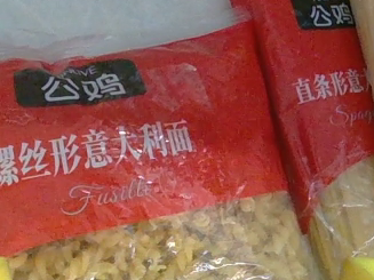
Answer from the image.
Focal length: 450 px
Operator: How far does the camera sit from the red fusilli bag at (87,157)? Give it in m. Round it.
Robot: 0.16
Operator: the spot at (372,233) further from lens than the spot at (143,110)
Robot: Yes.
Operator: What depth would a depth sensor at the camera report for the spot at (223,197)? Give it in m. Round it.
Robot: 0.18
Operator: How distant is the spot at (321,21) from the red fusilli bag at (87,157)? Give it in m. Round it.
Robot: 0.13
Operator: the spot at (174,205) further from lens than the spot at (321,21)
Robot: No.
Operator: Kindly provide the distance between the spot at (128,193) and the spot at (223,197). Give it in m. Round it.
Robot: 0.04
